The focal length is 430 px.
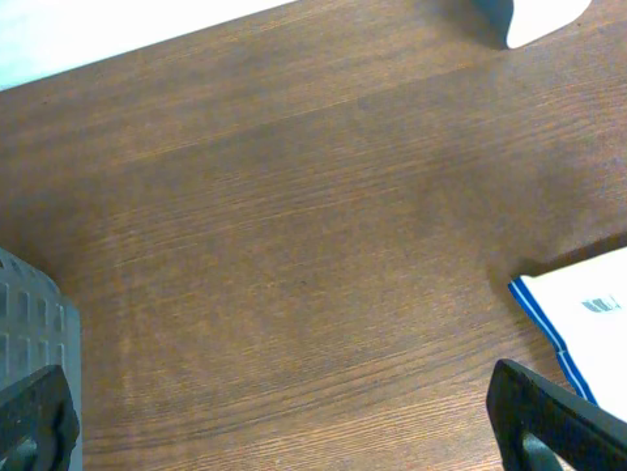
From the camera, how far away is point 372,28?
17.93 inches

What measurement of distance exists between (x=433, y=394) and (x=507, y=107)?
0.27 m

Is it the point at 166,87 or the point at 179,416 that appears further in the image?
the point at 166,87

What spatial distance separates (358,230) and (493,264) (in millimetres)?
114

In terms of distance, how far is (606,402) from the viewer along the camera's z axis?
1.030ft

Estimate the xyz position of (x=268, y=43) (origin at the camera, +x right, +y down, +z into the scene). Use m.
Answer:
(-0.050, -0.209, 0.460)

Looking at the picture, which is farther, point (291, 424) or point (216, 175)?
point (216, 175)

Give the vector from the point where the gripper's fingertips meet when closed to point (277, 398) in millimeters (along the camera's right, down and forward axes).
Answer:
(-21, 97, 244)

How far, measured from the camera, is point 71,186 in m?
0.42

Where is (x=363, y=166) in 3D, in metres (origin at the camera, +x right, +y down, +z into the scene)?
(0.046, -0.064, 0.402)

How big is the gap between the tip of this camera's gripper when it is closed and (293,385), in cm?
26.2

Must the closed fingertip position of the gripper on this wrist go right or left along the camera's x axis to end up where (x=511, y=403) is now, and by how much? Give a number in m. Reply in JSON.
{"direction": "right", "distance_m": 0.049}

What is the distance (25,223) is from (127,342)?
17.4 centimetres

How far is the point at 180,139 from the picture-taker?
428mm

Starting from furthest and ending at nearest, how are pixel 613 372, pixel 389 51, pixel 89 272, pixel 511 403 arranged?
pixel 389 51, pixel 89 272, pixel 613 372, pixel 511 403

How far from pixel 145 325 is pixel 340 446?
0.19 metres

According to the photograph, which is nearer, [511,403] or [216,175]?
[511,403]

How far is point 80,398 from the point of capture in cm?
34.7

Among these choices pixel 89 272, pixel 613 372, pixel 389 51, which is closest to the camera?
pixel 613 372

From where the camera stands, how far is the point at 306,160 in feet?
1.34

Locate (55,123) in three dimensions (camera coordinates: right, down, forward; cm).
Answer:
(-28.6, -12.4, 44.8)

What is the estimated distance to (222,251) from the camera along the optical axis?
0.38m

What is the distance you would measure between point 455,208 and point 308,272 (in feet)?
0.46

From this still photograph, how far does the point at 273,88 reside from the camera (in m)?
0.44

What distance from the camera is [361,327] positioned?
353 mm

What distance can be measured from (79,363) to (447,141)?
387mm

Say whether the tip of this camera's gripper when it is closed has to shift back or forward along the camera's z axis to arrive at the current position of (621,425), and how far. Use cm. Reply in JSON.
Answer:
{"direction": "back", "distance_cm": 2.7}
